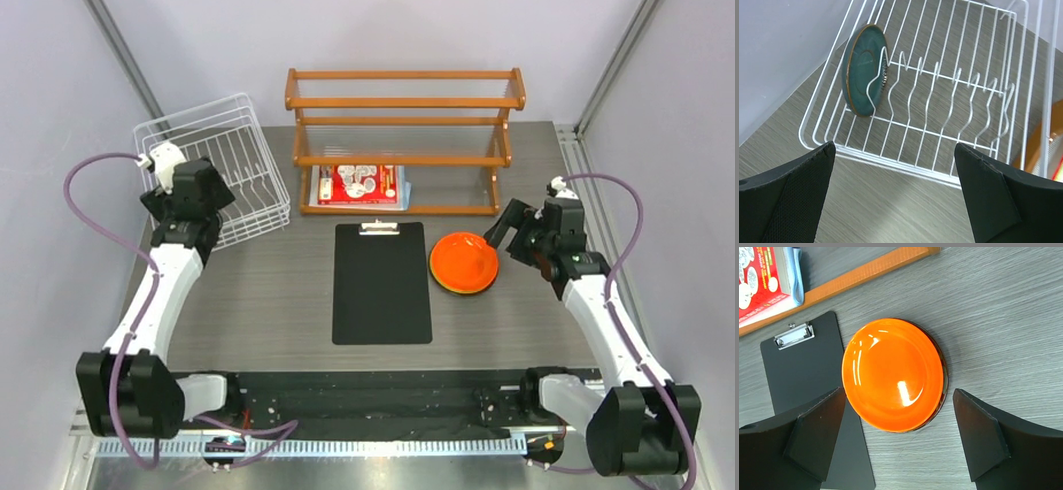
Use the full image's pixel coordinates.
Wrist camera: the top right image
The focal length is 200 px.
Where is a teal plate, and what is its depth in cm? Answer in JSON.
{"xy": [863, 68], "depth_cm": 27.8}
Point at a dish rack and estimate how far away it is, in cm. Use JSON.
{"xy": [941, 167], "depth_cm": 34.8}
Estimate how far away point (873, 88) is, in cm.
32.3
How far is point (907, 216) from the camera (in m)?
0.325
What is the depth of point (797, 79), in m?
0.363
